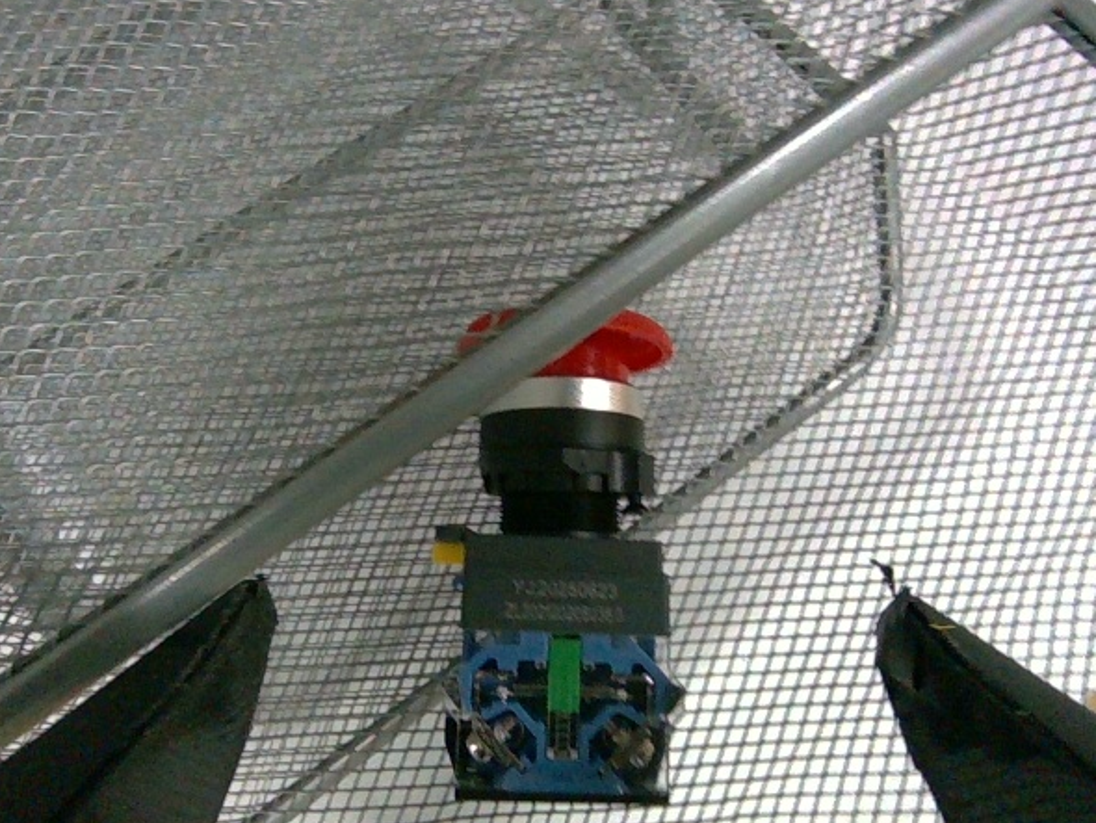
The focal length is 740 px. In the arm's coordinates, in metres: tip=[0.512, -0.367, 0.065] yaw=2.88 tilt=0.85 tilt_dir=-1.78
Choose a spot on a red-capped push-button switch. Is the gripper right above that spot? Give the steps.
Red-capped push-button switch: at (561, 597)
Going straight down, the gripper lands at: (562, 596)
Error right in the image ≈ 0.000 m
Error up in the image ≈ 0.000 m
Image right, in the arm's axes = (cos(yaw), sin(yaw)) = (cos(2.88), sin(2.88)) = (-0.966, 0.259)
Image up, in the arm's axes = (-sin(yaw), cos(yaw)) = (-0.259, -0.966)
Move = error right · image right + error up · image up = 0.000 · (-0.966, 0.259) + 0.000 · (-0.259, -0.966) = (0.000, 0.000) m
New position = tip + move = (0.512, -0.367) + (0.000, 0.000) = (0.512, -0.367) m
Length of the move = √(0.000² + 0.000²) = 0.000 m
Lined up (within 0.02 m)? 0.000 < 0.02, so yes
